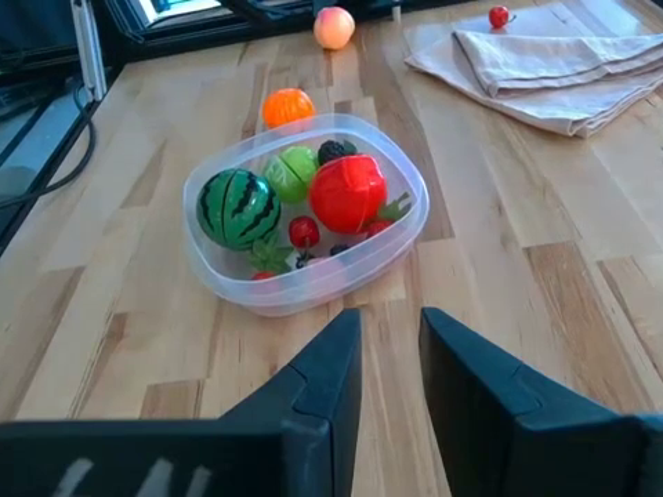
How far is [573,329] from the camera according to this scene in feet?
0.85

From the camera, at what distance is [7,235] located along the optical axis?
0.42m

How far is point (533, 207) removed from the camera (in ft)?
1.09

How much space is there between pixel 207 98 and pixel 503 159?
36.3 centimetres

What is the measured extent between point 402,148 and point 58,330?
31.7 cm

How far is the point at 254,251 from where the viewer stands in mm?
321

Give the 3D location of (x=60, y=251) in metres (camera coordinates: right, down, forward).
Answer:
(-0.234, 0.003, 0.398)

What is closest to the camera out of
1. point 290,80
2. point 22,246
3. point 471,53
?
point 22,246

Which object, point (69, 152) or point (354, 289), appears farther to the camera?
point (69, 152)

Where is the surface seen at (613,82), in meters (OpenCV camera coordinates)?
(0.275, -0.162, 0.419)

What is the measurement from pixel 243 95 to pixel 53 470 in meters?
0.55

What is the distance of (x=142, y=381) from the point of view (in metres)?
0.29

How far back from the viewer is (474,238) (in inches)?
12.76

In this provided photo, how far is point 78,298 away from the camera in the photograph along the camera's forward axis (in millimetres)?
355

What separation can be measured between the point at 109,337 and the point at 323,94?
1.109 feet

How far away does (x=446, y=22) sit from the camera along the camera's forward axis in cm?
59.0

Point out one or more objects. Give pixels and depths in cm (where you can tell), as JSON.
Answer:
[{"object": "clear tupperware", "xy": [318, 283]}, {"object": "striped melon", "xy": [239, 205], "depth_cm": 30.7}, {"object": "red apple", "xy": [348, 191], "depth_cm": 30.4}, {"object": "green apple", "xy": [293, 173], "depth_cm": 32.9}]

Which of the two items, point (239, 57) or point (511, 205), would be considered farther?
point (239, 57)
